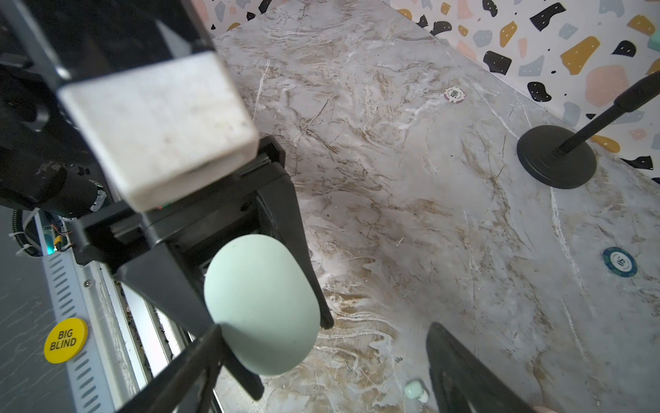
Estimate how far the metal rail located at (71, 286) sits to the left or right of the gripper tips. [mm] A rough figure will do. Return JSON. Use signs: + is right.
=> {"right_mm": -366}
Estimate how far the mint charging case located at (262, 304) sits to the left or right of the gripper tips. [mm] A rough figure will do. Return JSON. Positive means right.
=> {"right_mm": -26}
Estimate how far the mint earbud located at (414, 390) sits to the left or right of the gripper tips. [mm] A rough figure will do. Return JSON. Use signs: + is right.
=> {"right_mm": 107}
Looking at the wrist camera feed, what's the up/down separation between the mint charging case located at (262, 304) and the gripper's pointing line? [mm] A rough figure will do. Return JSON. Positive means up.
=> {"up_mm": 7}
Distance the end effector must still advance to draw even with the mint charging case located at (262, 304)? [mm] A rough figure will do. Return JSON.
=> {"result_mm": 9}
How far should I advance the hand so its fingertips are level with the metal rail located at (71, 286)? [mm] A rough figure will do. Return JSON.
=> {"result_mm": 191}
